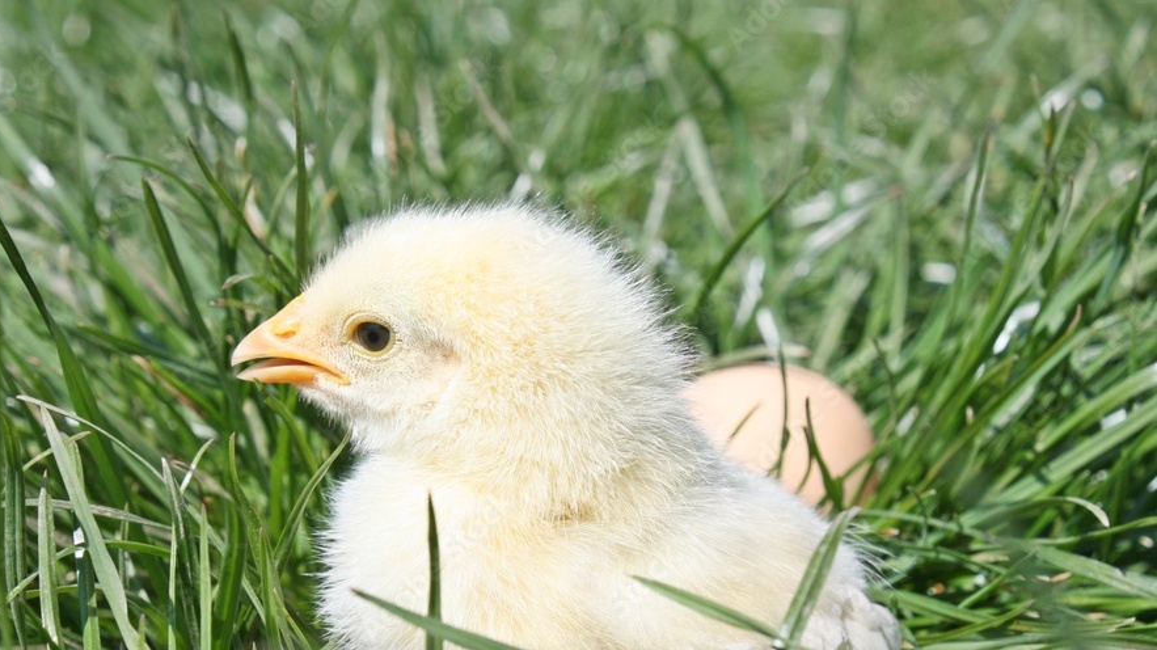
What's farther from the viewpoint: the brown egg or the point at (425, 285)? the brown egg
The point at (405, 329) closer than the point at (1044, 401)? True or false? true
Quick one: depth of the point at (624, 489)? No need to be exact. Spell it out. twenty-four centimetres
